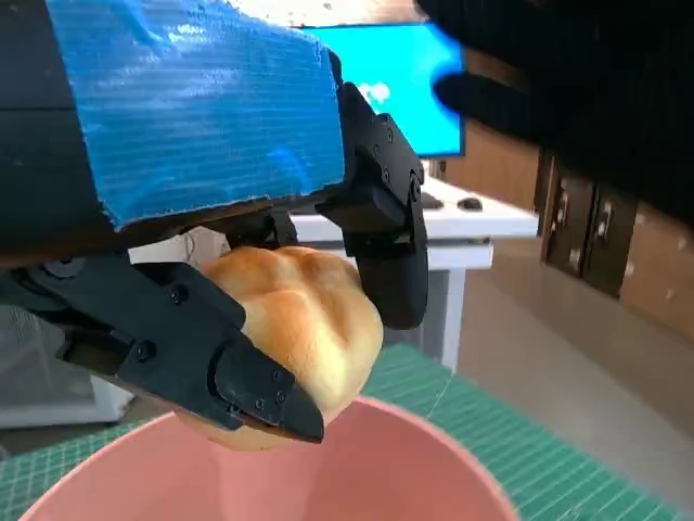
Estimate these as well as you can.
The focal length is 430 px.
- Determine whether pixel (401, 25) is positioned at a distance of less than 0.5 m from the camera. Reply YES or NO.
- NO
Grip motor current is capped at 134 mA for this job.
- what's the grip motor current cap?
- 134 mA
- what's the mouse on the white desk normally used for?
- It's used to move the pointer and click on things on a computer.
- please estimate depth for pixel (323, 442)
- 0.247 m
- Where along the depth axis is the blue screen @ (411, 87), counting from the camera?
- 1.132 m
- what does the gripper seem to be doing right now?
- Holding a bread bun over a pink bowl
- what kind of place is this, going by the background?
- It looks like an indoor office or lab with a white desk and a monitor.
